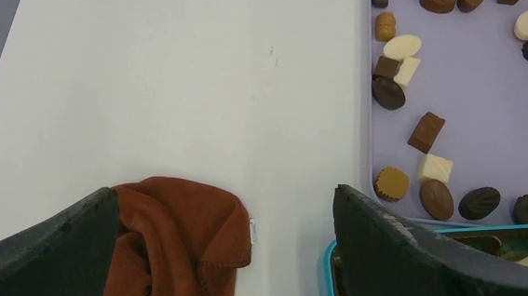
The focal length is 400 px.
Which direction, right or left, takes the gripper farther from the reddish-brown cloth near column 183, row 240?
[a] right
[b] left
a

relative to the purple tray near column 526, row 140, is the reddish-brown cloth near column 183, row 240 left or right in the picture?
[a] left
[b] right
a

